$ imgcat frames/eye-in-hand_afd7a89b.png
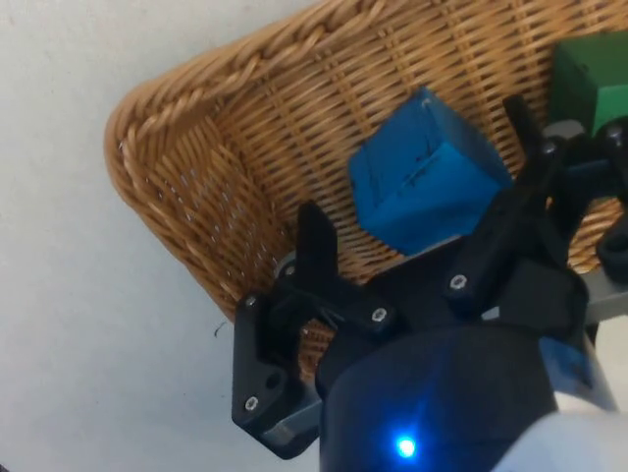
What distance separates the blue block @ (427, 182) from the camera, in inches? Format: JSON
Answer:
{"value_in": 9.1}
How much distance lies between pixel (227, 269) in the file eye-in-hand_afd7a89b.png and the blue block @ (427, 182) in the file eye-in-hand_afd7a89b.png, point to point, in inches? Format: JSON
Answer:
{"value_in": 3.9}
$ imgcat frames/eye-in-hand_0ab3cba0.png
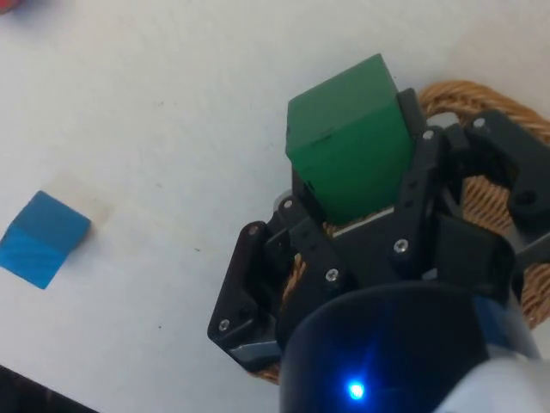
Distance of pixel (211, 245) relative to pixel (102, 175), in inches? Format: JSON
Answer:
{"value_in": 4.3}
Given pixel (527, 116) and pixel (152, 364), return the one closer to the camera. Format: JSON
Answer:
{"value": "pixel (527, 116)"}
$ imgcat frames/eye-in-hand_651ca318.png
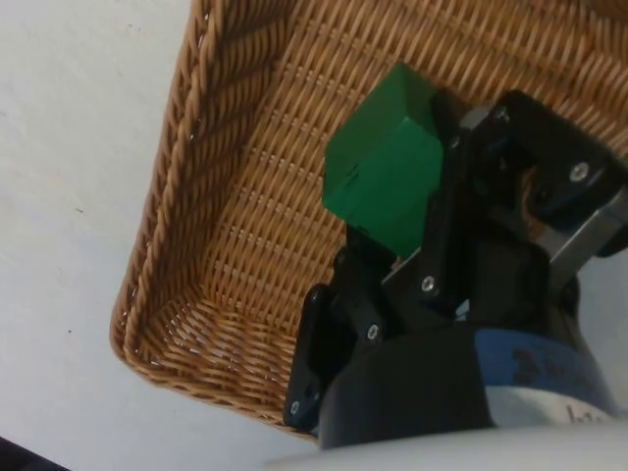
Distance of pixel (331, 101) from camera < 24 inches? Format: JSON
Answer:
{"value": true}
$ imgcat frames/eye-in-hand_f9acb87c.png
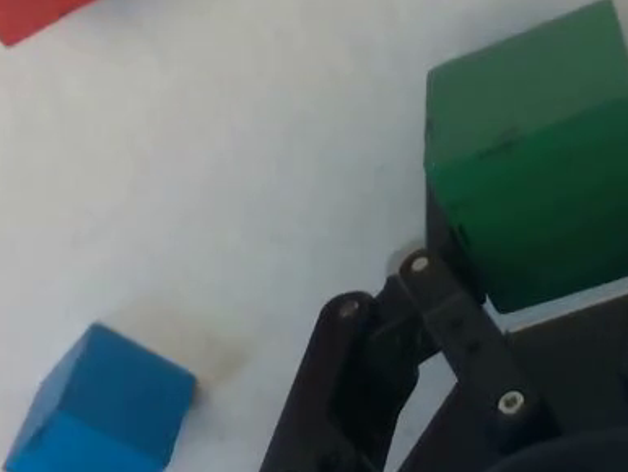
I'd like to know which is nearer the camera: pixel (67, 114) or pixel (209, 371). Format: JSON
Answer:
{"value": "pixel (67, 114)"}
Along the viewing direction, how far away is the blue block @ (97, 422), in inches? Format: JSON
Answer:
{"value_in": 15.0}
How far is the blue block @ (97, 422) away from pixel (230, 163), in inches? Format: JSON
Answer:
{"value_in": 4.4}
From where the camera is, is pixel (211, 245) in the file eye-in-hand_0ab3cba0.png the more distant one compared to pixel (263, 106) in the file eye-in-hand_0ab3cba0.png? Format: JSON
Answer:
{"value": true}
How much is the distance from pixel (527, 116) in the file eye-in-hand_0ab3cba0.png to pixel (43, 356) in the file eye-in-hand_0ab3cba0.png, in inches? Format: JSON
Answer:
{"value_in": 20.7}
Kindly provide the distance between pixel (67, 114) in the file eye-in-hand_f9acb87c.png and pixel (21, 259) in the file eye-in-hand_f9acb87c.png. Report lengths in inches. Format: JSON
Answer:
{"value_in": 2.9}
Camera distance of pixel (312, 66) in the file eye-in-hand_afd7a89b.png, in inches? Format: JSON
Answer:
{"value_in": 10.0}
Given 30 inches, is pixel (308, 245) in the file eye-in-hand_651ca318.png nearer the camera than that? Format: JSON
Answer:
{"value": true}
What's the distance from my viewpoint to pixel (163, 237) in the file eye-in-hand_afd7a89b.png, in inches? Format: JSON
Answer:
{"value_in": 9.8}
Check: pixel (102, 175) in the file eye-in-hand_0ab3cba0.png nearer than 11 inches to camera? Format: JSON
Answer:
{"value": false}
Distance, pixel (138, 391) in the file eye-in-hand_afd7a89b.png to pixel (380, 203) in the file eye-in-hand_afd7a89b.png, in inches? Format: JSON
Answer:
{"value_in": 10.4}
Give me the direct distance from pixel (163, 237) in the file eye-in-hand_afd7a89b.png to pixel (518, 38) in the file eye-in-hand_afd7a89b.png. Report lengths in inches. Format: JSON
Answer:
{"value_in": 6.7}
